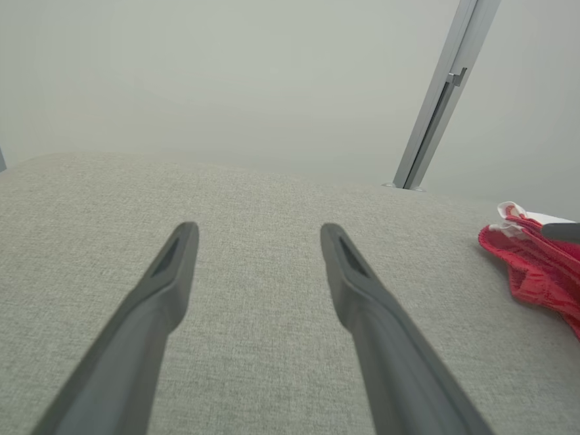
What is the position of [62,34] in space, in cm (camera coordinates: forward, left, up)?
(59.5, 45.5, 36.6)

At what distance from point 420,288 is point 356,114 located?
19.31 inches

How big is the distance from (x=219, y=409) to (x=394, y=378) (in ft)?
0.469

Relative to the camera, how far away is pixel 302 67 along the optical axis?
2.057ft

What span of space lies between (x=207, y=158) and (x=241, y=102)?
15.0cm

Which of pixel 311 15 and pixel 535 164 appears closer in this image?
pixel 311 15

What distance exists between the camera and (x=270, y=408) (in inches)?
6.94

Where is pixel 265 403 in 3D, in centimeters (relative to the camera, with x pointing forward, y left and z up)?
(17.8, 1.3, -10.2)

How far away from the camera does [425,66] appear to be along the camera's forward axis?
0.625 m

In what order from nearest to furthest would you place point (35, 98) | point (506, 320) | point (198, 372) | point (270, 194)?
point (198, 372)
point (506, 320)
point (270, 194)
point (35, 98)

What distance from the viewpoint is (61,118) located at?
68.9 centimetres

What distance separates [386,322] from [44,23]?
828 millimetres

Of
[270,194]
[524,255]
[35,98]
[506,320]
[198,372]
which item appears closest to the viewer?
[198,372]

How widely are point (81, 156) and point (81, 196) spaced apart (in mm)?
134

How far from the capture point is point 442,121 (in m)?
0.687

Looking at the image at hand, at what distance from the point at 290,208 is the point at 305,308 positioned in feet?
0.453

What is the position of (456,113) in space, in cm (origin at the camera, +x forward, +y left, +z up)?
(67.7, -34.1, 21.5)

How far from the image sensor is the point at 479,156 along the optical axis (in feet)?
2.388

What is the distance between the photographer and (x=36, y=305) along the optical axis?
20.1cm

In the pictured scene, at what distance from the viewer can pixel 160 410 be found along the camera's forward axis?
16.6 cm

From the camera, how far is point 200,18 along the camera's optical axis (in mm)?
581

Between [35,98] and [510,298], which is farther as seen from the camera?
[35,98]

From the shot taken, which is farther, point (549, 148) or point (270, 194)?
point (549, 148)
